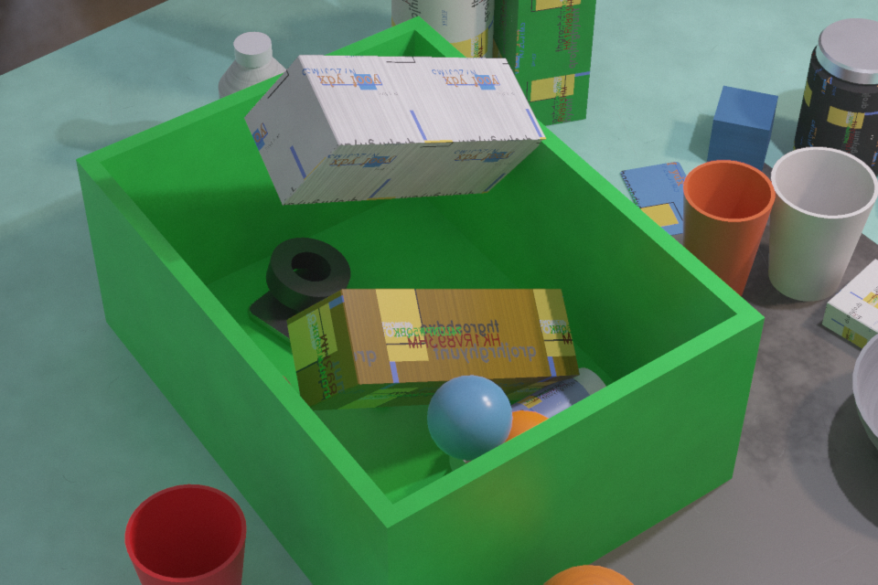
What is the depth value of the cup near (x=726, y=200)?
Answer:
Maybe 1.39 m.
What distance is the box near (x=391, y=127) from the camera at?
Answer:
The depth is 1.18 m.
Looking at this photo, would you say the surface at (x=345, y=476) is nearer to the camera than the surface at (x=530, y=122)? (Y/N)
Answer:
Y
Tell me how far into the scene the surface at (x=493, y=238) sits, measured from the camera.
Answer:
1.41 m.
